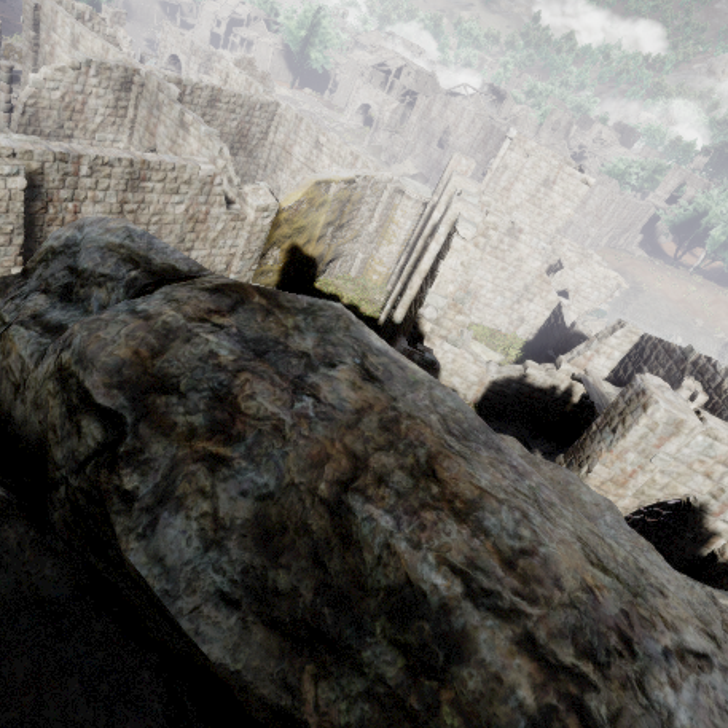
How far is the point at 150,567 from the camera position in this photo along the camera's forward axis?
154cm

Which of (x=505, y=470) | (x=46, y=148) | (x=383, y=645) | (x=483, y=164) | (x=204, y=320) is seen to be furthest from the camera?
(x=483, y=164)

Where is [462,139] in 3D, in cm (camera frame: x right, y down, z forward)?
(1283, -2920, 6581)

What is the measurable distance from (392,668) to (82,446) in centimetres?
125

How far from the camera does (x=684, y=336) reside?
54493 mm

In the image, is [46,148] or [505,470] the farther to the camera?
[46,148]

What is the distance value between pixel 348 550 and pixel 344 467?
0.24 metres

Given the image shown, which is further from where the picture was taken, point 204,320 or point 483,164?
point 483,164

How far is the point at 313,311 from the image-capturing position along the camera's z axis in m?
2.07

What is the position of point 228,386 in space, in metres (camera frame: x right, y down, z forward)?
(-0.46, 0.07, 1.75)

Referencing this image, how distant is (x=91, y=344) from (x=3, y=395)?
787 millimetres

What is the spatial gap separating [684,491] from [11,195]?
19.7 m

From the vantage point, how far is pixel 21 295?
259 cm

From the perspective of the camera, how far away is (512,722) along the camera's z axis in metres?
1.22

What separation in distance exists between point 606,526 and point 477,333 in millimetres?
26139

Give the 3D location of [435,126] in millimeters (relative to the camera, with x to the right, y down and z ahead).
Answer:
(9635, -31899, 68052)

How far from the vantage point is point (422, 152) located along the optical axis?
70.0 meters

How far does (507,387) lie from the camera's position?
23.6 meters

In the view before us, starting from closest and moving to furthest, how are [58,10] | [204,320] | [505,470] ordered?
[505,470] → [204,320] → [58,10]

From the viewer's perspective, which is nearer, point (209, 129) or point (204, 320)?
point (204, 320)

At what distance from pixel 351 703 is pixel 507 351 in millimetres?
29840

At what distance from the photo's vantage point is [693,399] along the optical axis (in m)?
16.8

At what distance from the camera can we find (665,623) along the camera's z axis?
1.50 meters
